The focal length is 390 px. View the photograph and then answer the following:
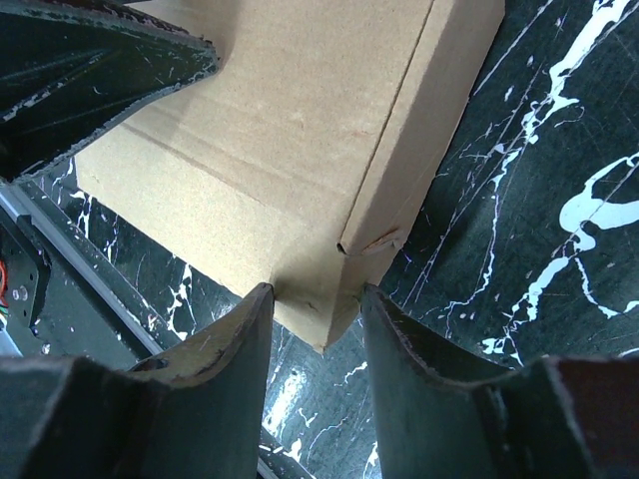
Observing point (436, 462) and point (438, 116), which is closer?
point (436, 462)

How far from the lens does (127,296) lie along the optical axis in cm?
29.5

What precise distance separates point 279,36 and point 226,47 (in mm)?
24

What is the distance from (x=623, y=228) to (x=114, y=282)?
318 millimetres

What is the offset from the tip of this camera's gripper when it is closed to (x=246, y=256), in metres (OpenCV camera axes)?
(-0.027, -0.014, -0.001)

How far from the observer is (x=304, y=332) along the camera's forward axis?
0.148 meters

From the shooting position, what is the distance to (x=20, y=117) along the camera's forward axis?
11.8cm

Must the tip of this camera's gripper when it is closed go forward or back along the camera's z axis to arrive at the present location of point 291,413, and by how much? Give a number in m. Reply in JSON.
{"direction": "forward", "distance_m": 0.060}

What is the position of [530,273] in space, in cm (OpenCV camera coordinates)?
(7.6, 1.1, 14.2)

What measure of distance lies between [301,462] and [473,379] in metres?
0.179

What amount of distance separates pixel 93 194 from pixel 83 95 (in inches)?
3.41

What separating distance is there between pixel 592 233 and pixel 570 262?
1.2cm

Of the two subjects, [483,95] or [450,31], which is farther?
[483,95]

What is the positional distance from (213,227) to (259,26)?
0.074 m

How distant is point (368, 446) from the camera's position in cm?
18.6

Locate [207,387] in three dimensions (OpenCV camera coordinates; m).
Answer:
(-0.019, 0.023, 0.062)

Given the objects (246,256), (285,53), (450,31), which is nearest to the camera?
(450,31)

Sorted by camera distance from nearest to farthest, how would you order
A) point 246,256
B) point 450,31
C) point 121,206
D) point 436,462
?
point 436,462
point 450,31
point 246,256
point 121,206

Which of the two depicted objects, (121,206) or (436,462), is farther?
(121,206)

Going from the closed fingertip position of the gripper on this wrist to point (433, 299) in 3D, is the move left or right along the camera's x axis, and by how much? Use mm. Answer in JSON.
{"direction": "right", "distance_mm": 48}

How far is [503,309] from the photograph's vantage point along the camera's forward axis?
0.486 ft

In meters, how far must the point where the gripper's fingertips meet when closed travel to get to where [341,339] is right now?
0.048

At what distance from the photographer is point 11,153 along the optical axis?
0.123 meters

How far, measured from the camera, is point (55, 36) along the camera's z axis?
10.2cm

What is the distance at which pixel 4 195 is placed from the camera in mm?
372

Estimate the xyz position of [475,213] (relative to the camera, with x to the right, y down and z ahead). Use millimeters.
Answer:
(59, -12, 150)

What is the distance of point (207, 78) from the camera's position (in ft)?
0.475
